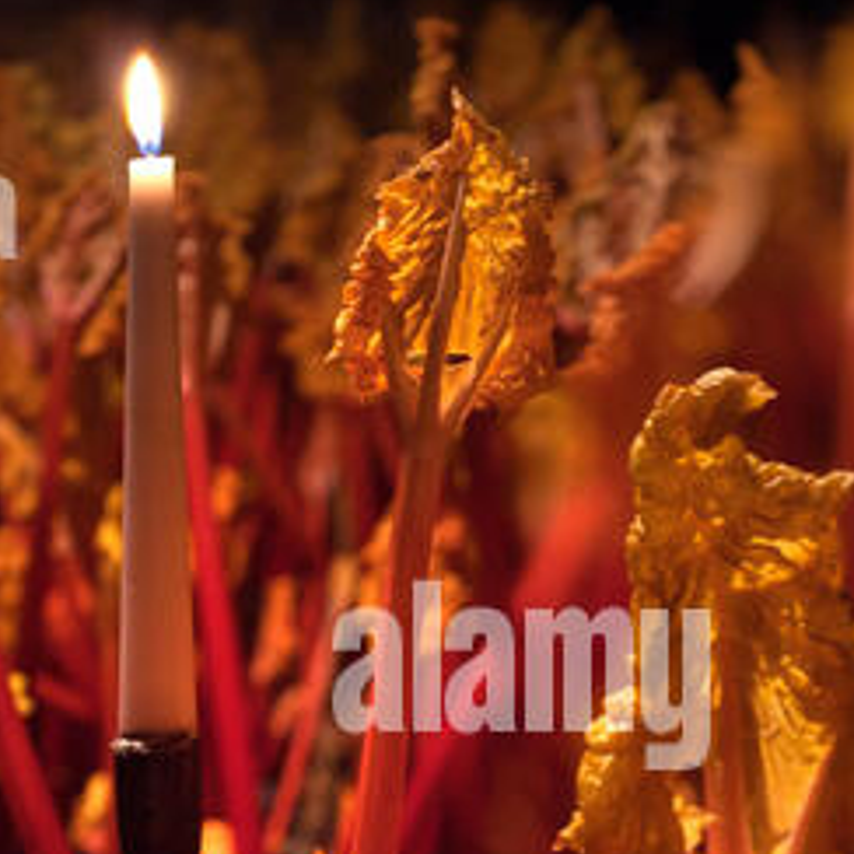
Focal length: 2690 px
**Question:** Work out how far the yellow rhubarb leaf seen at (768, 687) is from the camera's viewpoint.
**Answer:** about 933 mm

**Question:** depth from camera for the lit candle
**Answer:** about 866 mm

**Question:** Need depth of the forced rhubarb plant seen at (435, 369) from the camera.
**Answer:** about 913 mm

**Question:** what's the real distance the forced rhubarb plant seen at (435, 369) to the yellow rhubarb leaf seen at (768, 687)
**Answer:** about 159 mm

**Question:** camera to the surface at (33, 250) distance pls
**Answer:** about 1099 mm

**Question:** How far into the scene is the surface at (649, 190), counting from the camera?
**Answer:** about 1100 mm

**Question:** How far is the surface at (299, 600) from where the picture was taken?
**Answer:** about 1196 mm

**Question:** Range to the surface at (71, 740)?
**Answer:** about 1133 mm

